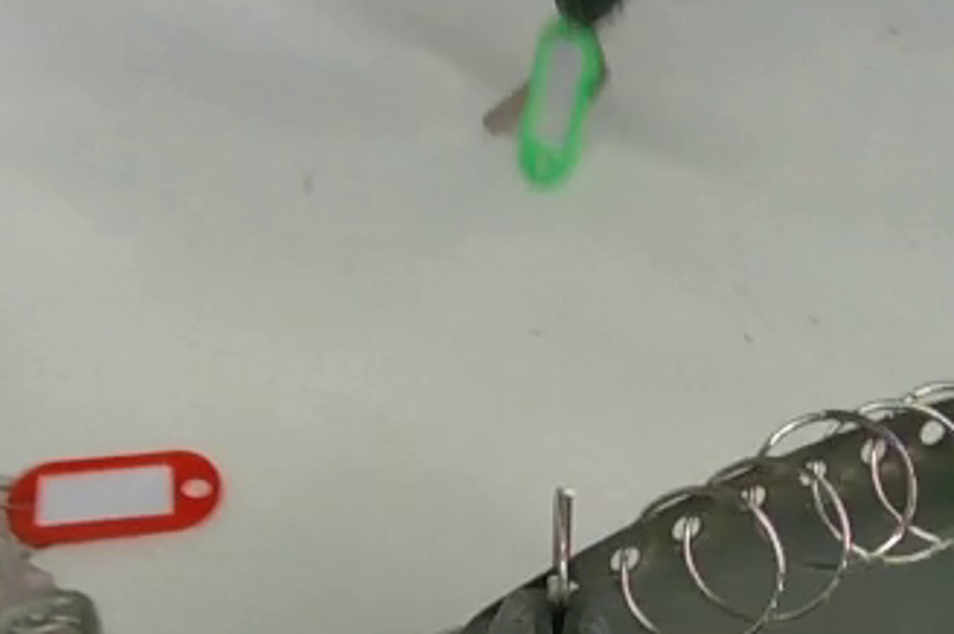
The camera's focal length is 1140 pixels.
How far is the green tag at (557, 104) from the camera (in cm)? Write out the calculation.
Real span ≈ 4.7 cm
Opposite edges: (538, 183), (578, 25)
Apparent span = √((578 - 538)² + (183 - 25)²) = 163 px
Distance from the camera = focal length · real span / apparent span = 1140 · 4.7 / 163 = 32.9 cm
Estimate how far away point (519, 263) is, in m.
0.32
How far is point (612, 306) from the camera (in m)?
0.31
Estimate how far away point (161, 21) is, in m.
0.37
